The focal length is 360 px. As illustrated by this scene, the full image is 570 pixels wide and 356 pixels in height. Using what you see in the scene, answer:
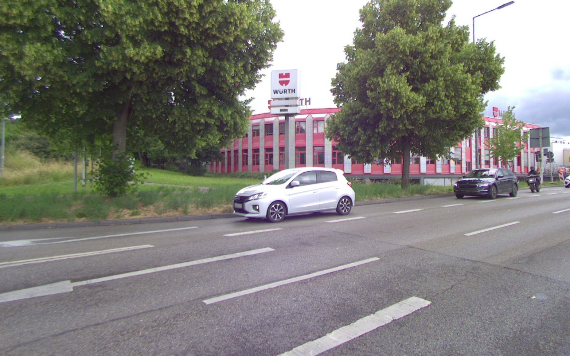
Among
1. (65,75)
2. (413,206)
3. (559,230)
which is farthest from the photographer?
(413,206)

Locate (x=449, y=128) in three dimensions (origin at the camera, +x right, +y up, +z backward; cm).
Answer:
(1030, 297, -2199)

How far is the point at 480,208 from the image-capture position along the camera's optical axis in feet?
38.8

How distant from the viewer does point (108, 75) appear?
10.8 m

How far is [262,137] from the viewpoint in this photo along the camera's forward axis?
43.3 metres

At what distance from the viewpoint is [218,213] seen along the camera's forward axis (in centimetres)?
1143

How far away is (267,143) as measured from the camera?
1693 inches

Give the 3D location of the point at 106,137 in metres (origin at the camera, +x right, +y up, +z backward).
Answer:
(-6.10, 1.36, -12.65)

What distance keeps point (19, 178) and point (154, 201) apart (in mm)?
17780

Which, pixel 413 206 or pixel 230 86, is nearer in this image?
pixel 230 86

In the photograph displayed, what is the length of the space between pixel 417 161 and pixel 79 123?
35.7 meters

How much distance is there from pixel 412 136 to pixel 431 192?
344 centimetres

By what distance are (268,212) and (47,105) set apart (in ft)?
26.2

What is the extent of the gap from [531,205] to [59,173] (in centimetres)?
2878

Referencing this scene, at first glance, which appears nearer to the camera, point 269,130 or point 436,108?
point 436,108

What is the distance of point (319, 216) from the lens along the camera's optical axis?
34.5 ft

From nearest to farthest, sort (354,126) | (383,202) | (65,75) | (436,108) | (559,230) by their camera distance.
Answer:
(559,230)
(65,75)
(383,202)
(436,108)
(354,126)

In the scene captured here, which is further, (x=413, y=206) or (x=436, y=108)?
(x=436, y=108)

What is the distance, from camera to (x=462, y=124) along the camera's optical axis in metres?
21.0

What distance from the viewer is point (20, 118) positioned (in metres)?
11.2

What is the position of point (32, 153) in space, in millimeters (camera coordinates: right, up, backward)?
(-22832, 2206, -33882)

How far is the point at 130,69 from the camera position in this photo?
9.62 m

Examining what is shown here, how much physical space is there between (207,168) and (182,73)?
47.2 meters
